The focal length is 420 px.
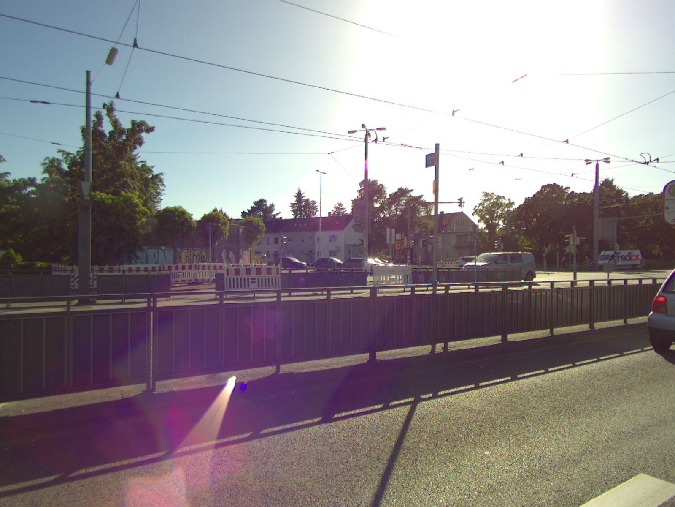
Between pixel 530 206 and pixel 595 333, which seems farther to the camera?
pixel 530 206

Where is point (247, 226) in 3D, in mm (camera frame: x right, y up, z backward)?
(-6738, 1902, -30500)

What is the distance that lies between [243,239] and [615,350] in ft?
85.7

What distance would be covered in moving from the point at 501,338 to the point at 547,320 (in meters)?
1.44

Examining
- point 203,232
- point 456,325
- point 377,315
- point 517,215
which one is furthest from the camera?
point 517,215

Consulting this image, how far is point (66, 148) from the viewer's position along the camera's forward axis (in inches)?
1849

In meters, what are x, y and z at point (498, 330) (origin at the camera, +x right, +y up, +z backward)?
(2.72, -1.26, -7.19)

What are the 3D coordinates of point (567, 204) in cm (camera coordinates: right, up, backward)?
(3568, 735, -6677)

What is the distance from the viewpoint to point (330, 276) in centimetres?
1669

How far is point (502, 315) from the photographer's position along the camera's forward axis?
7.16m

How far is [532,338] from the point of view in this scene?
23.6 ft

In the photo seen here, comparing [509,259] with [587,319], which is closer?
[587,319]

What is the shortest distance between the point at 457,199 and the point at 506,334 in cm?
3328

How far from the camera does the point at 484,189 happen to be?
7810 cm

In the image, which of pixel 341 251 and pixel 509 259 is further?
pixel 341 251

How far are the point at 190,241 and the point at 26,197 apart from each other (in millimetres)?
22346

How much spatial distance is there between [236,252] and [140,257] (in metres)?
7.42

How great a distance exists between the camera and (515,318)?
24.6 feet

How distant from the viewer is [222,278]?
1402 cm

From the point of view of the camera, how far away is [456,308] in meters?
6.65

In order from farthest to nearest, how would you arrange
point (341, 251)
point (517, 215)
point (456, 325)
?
point (341, 251) → point (517, 215) → point (456, 325)

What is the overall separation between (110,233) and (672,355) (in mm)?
21792

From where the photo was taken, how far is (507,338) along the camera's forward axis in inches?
282
